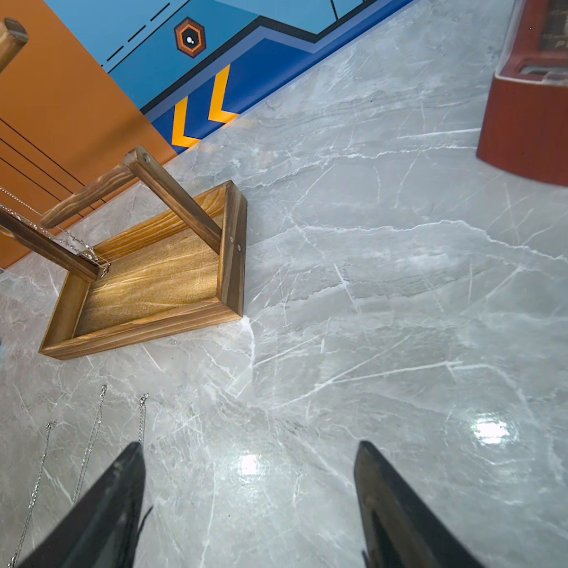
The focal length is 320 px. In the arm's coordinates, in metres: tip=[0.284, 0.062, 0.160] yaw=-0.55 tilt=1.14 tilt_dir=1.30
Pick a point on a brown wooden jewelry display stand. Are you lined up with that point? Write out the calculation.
Brown wooden jewelry display stand: pixel (169, 288)
Where the gripper would land if lowered straight down: (374, 485)
Gap right in the image ≈ -0.206 m
Gap up in the image ≈ 0.200 m
Image right, in the arm's axes = (cos(yaw), sin(yaw)) = (cos(-0.55), sin(-0.55)) = (0.853, -0.523)
Image up, in the arm's axes = (-sin(yaw), cos(yaw)) = (0.523, 0.853)
Move = gap right × image right + gap up × image up = -0.206 × (0.853, -0.523) + 0.200 × (0.523, 0.853) = (-0.071, 0.278) m
Target = tip + move = (0.284, 0.062) + (-0.071, 0.278) = (0.213, 0.340) m
Distance to move = √((-0.071)² + 0.278²) = 0.287 m
Lined up (within 0.02 m)? 0.287 ≥ 0.02, so no
